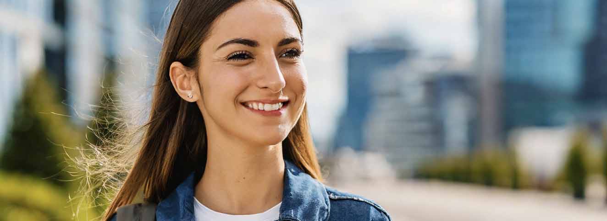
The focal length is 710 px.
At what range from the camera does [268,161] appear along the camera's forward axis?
1941 mm

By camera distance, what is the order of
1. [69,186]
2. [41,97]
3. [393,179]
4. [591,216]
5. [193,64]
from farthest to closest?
1. [393,179]
2. [591,216]
3. [41,97]
4. [69,186]
5. [193,64]

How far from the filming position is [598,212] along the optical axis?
18188mm

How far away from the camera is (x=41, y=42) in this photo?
21891 mm

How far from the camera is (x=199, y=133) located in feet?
6.91

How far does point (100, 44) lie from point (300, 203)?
27.3m

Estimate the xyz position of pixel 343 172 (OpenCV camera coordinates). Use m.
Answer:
(2.58, 3.99, 46.47)

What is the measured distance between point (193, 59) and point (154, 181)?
396mm

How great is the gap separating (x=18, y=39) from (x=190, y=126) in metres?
18.6

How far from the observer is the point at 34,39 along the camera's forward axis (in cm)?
2088

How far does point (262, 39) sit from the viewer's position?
1.78 meters

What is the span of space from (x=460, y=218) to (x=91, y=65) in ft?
54.6

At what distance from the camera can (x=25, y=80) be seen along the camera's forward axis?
8922 mm

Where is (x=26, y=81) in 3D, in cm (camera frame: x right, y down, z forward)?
(-341, -36, 882)

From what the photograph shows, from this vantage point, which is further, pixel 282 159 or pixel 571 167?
pixel 571 167

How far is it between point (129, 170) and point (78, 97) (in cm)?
2146

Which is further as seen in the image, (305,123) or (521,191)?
(521,191)

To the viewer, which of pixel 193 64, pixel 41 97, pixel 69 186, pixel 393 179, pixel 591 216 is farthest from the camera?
pixel 393 179

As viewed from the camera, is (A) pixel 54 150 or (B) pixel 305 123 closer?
(B) pixel 305 123

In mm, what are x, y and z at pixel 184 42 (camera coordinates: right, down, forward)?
(-316, -181, 1892)

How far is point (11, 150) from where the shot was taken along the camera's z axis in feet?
27.1

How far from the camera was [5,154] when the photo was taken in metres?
8.25

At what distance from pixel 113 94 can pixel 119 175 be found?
301 mm
